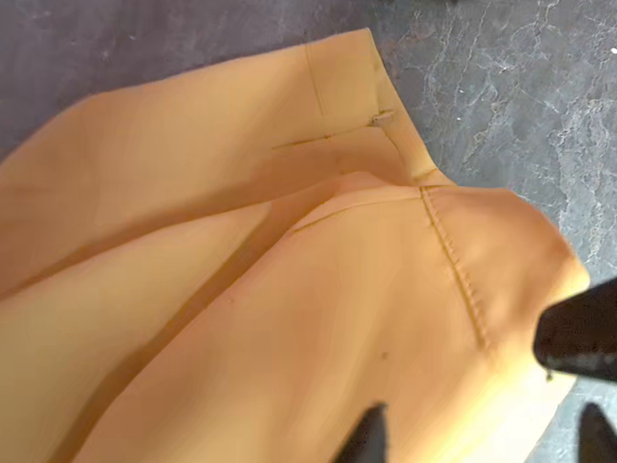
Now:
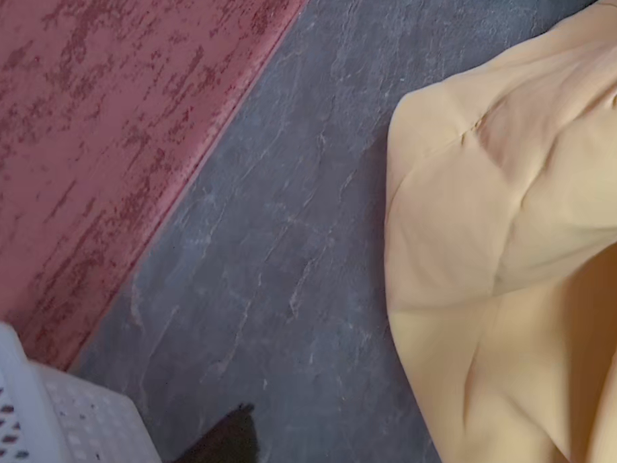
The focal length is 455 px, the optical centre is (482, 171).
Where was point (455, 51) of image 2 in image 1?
[212, 15]
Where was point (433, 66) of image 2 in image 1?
[180, 29]
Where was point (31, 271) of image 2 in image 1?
out of view
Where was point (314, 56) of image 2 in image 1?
out of view
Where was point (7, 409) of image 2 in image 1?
out of view
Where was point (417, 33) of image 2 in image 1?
out of view
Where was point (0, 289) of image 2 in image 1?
out of view
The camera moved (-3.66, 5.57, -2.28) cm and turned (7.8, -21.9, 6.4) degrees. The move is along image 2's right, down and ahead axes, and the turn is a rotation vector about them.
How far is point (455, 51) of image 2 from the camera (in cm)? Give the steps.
Same point in image 1: (212, 15)
Lens distortion: small, but non-square pixels can throw off triangulation
Estimated depth ≈ 37.9 cm
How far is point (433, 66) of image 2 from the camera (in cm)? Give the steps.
Same point in image 1: (180, 29)
Lens distortion: small, but non-square pixels can throw off triangulation
Estimated depth ≈ 38.0 cm
